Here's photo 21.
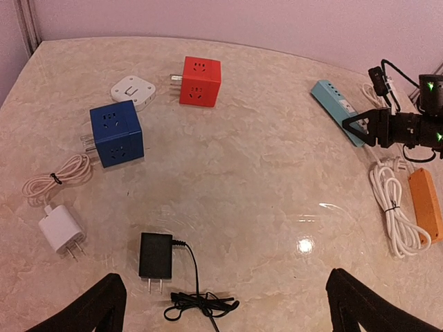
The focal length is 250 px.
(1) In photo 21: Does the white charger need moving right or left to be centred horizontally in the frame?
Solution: Right.
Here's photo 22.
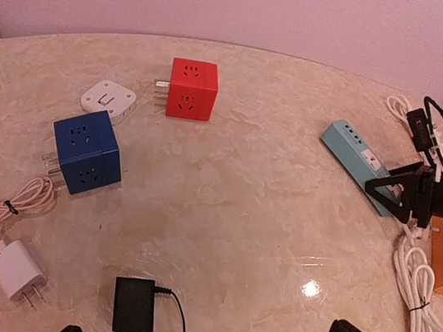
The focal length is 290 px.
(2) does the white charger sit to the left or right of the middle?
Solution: Left.
